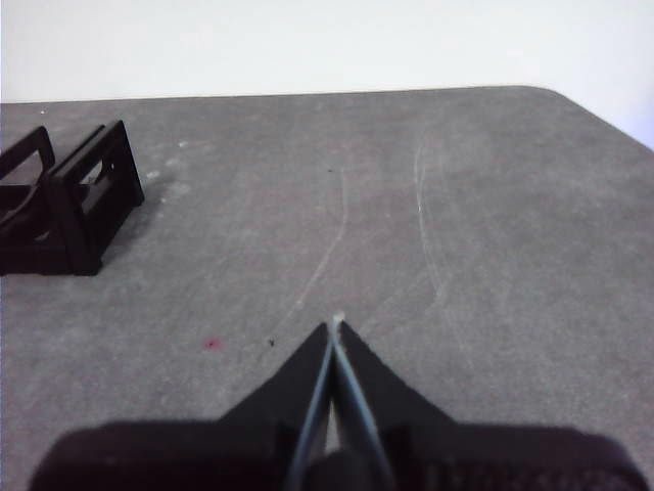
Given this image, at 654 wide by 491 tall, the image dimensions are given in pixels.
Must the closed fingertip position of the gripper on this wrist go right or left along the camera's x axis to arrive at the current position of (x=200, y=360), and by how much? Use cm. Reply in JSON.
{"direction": "left", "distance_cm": 8.1}

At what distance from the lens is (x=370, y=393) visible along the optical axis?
8.8 cm

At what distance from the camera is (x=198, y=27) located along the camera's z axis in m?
0.66

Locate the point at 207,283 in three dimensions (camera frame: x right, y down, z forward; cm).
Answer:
(-9.3, 2.9, 33.9)

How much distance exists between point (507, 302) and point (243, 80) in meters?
0.55

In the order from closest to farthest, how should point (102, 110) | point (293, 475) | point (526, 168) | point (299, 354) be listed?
point (293, 475)
point (299, 354)
point (526, 168)
point (102, 110)

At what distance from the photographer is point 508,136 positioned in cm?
57.2

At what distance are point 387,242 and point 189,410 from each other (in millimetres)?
201

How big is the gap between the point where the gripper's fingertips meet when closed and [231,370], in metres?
0.16

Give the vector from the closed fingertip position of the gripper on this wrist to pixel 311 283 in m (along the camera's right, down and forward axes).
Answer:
(-0.018, 0.003, 0.205)

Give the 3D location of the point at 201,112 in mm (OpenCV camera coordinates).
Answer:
(-190, -188, 658)

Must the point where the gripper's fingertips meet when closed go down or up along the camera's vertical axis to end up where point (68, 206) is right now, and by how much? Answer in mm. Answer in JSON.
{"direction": "up", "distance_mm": 52}

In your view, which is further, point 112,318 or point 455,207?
point 455,207

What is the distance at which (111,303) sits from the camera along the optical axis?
32.2 centimetres

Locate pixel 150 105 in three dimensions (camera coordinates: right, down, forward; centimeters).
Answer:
(-27.1, -20.3, 68.1)

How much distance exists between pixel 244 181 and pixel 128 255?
0.15 meters

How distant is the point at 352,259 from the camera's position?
0.36m

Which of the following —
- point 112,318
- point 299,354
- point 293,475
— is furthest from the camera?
point 112,318

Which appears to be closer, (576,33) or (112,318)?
(112,318)

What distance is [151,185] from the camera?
1.536 feet

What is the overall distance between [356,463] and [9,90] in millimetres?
826

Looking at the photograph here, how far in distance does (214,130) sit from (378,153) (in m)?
0.22

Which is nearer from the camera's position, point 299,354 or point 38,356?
point 299,354

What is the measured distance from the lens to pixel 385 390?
0.294 feet

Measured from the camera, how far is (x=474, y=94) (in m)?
0.72

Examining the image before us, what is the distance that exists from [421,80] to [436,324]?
1.742 feet

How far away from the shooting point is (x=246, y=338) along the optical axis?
294 millimetres
